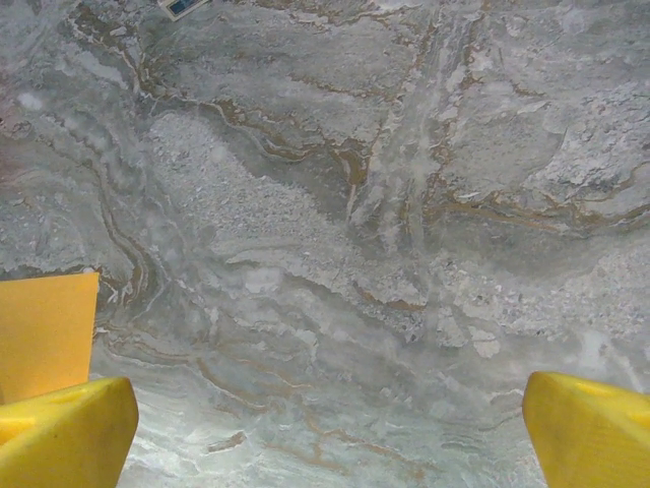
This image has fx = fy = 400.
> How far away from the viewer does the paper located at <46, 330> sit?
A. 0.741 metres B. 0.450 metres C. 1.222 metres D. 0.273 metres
D. 0.273 metres
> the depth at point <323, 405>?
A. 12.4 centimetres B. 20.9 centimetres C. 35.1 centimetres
B. 20.9 centimetres
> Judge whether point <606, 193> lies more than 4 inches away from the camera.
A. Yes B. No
A. Yes
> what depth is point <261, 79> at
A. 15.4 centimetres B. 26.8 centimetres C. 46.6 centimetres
B. 26.8 centimetres
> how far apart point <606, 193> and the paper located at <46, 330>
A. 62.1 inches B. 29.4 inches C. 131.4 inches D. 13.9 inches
D. 13.9 inches
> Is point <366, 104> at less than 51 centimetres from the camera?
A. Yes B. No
A. Yes
